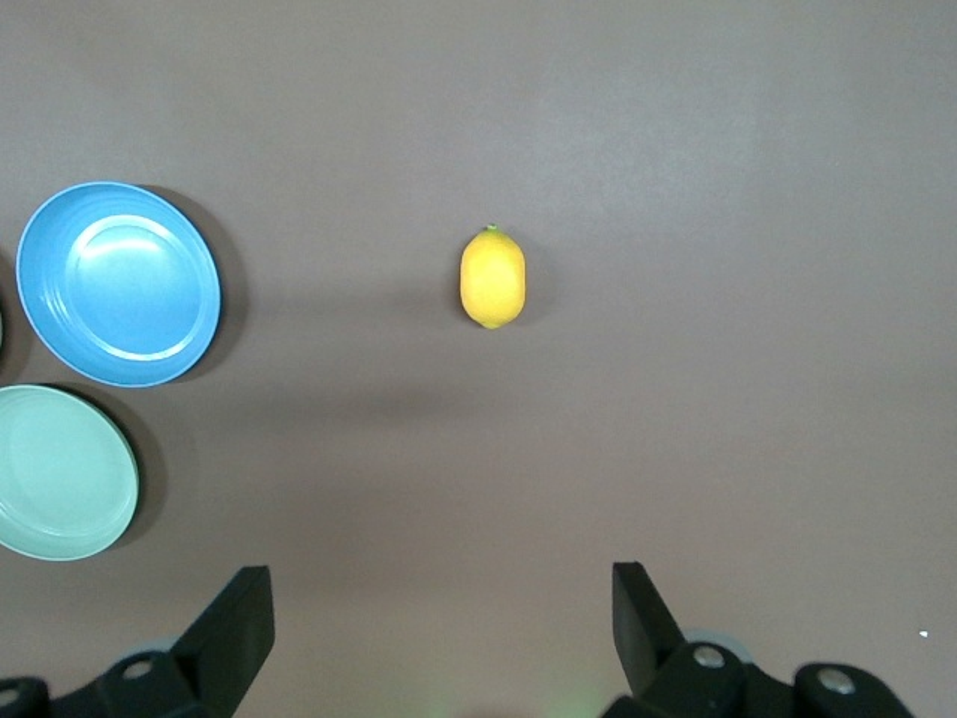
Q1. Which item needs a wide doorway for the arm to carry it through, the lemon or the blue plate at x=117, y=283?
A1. the blue plate

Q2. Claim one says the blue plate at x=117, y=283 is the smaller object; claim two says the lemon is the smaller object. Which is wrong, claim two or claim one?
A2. claim one

